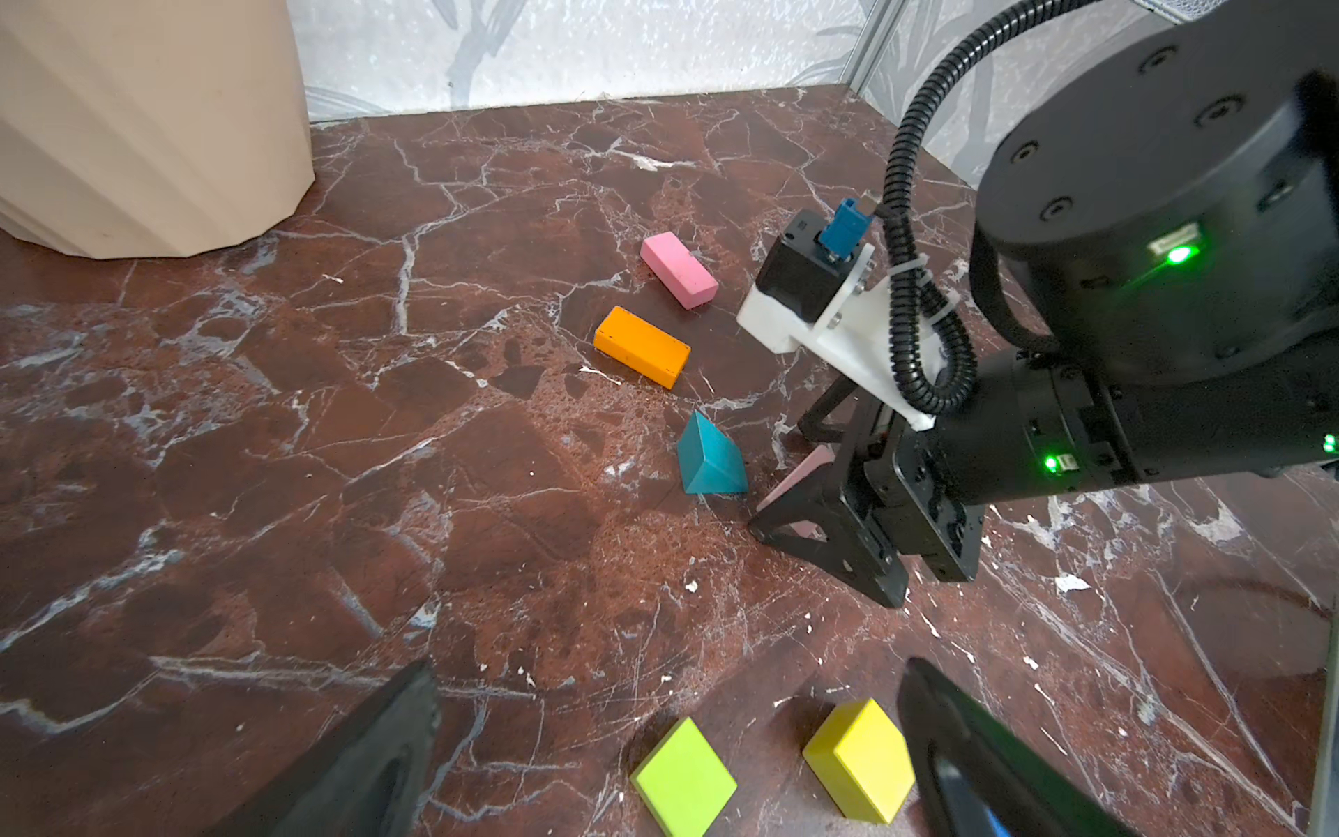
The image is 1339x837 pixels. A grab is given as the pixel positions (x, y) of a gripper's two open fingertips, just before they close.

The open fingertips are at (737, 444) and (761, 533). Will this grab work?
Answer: No

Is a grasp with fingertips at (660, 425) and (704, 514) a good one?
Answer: Yes

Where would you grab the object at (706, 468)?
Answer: [[677, 492], [737, 436]]

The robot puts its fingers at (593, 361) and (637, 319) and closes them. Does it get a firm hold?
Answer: Yes

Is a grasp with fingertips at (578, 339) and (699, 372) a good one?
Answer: Yes

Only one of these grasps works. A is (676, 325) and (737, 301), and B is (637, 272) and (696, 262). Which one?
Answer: B

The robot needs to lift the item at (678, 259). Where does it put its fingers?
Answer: [[643, 289], [704, 261]]

